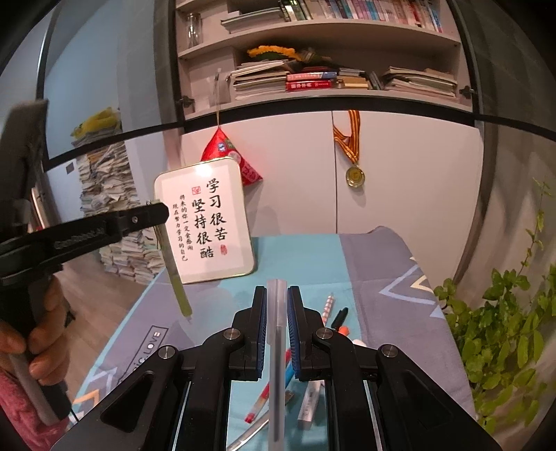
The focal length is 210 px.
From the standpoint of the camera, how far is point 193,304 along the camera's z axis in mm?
363

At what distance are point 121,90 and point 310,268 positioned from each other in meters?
0.929

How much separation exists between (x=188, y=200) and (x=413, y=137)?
62.1 centimetres

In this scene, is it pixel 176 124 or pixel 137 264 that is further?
pixel 137 264

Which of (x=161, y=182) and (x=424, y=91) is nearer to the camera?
(x=161, y=182)

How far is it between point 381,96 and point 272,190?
1.501ft

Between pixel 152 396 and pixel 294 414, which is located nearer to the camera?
pixel 152 396

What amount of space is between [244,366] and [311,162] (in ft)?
2.011

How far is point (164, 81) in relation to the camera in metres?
0.519

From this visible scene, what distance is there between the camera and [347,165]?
58.3cm

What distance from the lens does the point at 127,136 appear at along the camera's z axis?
1.413 ft

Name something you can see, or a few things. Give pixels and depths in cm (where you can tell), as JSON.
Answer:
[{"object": "clear grey pen", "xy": [276, 346]}, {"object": "white eraser-like block", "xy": [309, 402], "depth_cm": 18.7}, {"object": "green pen", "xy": [175, 273], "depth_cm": 17.7}, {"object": "table", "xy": [306, 249], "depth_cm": 48.0}]

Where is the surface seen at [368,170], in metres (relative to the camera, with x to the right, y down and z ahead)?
(0.274, -0.197, 0.571)

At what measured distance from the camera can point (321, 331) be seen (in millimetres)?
79

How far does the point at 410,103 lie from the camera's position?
450 mm

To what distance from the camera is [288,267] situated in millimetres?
433

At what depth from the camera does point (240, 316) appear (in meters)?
0.092

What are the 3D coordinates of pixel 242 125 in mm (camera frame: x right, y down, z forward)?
(-104, -342, 587)
